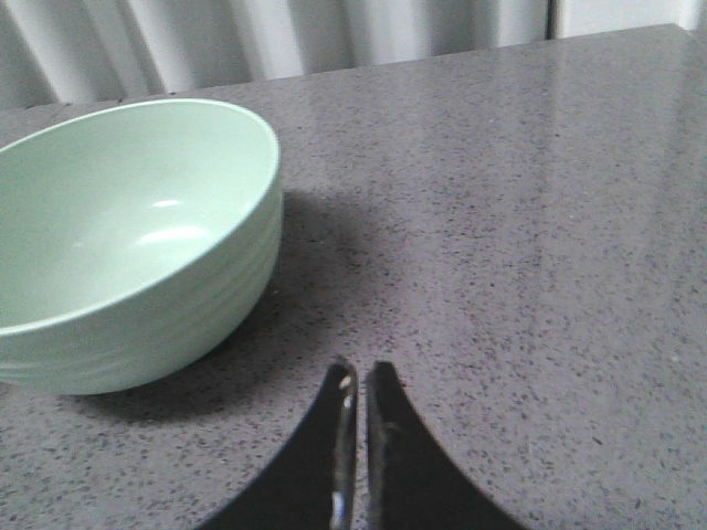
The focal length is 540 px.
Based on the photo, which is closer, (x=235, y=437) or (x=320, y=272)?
(x=235, y=437)

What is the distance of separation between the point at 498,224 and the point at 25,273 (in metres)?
0.292

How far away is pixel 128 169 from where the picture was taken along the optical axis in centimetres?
36.2

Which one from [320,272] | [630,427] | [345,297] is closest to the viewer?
[630,427]

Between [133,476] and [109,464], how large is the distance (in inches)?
0.60

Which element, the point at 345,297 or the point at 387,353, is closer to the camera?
the point at 387,353

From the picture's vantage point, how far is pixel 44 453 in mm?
269

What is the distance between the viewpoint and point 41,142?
334mm

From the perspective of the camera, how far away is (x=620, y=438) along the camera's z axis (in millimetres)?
232

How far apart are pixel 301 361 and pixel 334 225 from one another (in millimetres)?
119

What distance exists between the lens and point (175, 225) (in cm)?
36.8

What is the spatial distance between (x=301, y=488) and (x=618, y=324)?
251mm

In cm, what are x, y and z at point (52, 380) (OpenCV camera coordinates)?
(-13.1, 5.4, 23.4)

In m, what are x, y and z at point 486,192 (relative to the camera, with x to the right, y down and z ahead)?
(0.091, -0.043, 0.382)

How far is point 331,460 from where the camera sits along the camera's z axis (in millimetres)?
77

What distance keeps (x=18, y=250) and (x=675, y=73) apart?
0.525 meters

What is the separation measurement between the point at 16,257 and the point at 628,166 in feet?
1.314

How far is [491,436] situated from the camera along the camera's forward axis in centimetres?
24.2

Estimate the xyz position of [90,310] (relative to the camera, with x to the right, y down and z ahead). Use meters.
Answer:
(-0.099, 0.021, 0.202)

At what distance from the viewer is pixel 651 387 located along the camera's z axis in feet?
0.817

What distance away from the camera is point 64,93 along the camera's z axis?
652 mm

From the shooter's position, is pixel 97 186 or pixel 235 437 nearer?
pixel 235 437

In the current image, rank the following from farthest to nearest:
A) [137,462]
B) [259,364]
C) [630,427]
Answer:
1. [259,364]
2. [137,462]
3. [630,427]
